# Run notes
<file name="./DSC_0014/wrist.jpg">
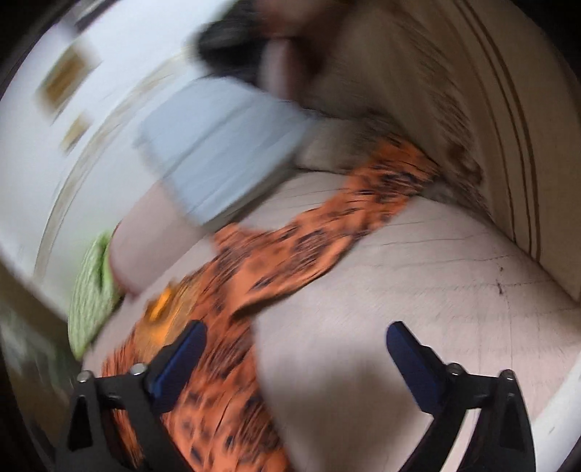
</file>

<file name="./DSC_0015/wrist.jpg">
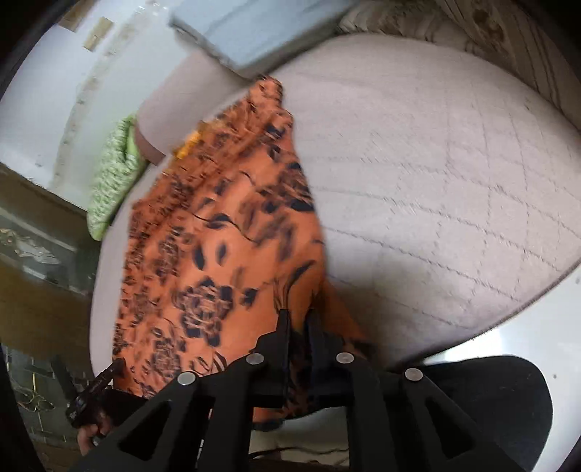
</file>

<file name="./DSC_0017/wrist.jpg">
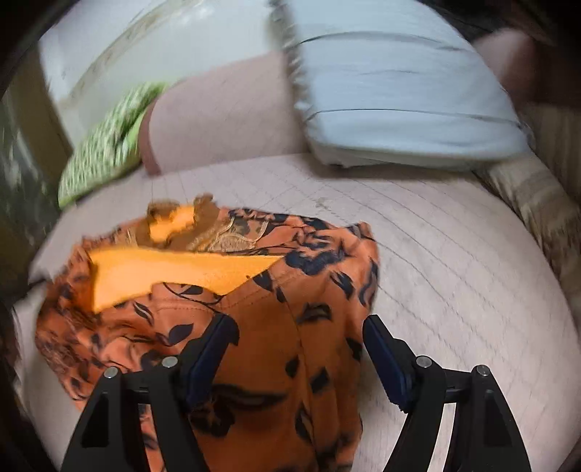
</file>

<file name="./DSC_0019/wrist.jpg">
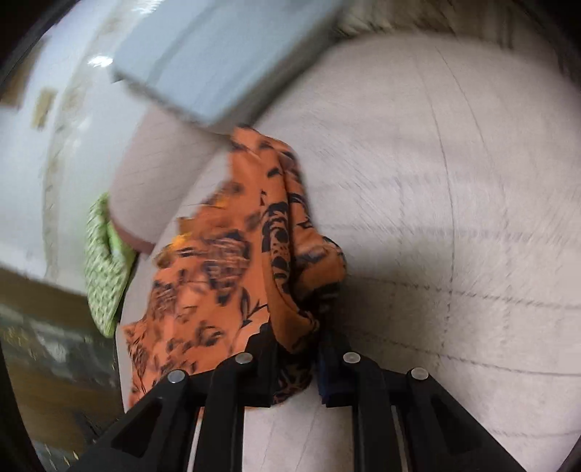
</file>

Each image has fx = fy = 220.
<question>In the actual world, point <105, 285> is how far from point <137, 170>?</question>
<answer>roughly 46.9 centimetres</answer>
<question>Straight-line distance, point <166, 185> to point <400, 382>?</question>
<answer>roughly 53.5 centimetres</answer>
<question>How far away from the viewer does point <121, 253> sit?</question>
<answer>roughly 56.0 centimetres</answer>
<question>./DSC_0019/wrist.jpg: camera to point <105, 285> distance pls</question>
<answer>roughly 58.3 centimetres</answer>
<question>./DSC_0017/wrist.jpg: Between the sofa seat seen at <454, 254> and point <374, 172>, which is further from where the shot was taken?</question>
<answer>point <374, 172></answer>
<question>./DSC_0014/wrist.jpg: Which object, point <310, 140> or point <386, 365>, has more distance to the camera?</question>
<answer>point <310, 140></answer>
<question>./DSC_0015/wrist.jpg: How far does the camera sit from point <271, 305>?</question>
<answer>roughly 14.6 centimetres</answer>
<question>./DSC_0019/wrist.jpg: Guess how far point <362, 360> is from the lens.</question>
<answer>roughly 7.5 centimetres</answer>
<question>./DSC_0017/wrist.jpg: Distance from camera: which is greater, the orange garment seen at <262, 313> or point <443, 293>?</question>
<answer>point <443, 293></answer>
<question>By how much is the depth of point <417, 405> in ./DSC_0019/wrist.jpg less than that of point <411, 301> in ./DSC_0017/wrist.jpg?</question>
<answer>12.7 centimetres</answer>
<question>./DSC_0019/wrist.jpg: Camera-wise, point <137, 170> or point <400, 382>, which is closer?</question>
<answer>point <400, 382></answer>
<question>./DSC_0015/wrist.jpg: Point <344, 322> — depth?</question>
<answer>roughly 12.5 centimetres</answer>
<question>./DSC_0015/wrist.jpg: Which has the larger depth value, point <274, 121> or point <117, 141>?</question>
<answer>point <117, 141></answer>
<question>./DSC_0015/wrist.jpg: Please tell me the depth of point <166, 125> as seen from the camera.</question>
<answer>roughly 57.1 centimetres</answer>
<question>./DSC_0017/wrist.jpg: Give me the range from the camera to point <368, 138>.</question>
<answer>roughly 24.7 centimetres</answer>
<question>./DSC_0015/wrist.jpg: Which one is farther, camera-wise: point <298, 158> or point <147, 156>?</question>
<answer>point <147, 156></answer>
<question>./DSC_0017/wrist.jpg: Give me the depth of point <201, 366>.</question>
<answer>roughly 7.2 centimetres</answer>
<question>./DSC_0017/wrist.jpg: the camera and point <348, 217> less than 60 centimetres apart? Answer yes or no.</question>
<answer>yes</answer>
